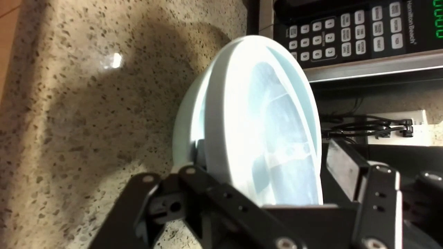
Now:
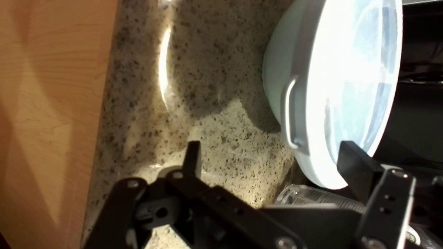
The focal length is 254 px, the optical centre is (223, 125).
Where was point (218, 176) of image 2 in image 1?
out of view
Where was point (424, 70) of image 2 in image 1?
[350, 121]
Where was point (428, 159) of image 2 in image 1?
hidden
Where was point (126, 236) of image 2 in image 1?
on the gripper
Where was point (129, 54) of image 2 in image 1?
out of view
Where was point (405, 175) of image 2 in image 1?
on the gripper
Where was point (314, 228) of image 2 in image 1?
on the gripper
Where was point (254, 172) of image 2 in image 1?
out of view
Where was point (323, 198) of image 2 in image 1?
out of view
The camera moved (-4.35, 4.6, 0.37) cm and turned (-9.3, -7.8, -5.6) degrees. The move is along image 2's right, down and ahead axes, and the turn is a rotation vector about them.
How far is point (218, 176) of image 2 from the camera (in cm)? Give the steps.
Same point in image 1: out of view, so can't triangulate
Depth by eye ≈ 21.2 cm
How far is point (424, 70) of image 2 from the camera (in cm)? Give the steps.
Same point in image 1: (350, 121)
Lens distortion: small
Without the rotation = (350, 121) rotated by (9.3, 7.8, 5.6) degrees = (401, 93)
Shift in x = 401 − 424 = -23 px
Pixels from centre = 401 − 223 = 178 px
Depth = (focal length × move right − pixels from centre × move ahead) ÷ shift = (254 × (-4.35) − 178 × 0.37) ÷ (-23) = (-1104.9 − 65.86) ÷ (-23) = -1170.76 ÷ (-23) = 50.9 cm
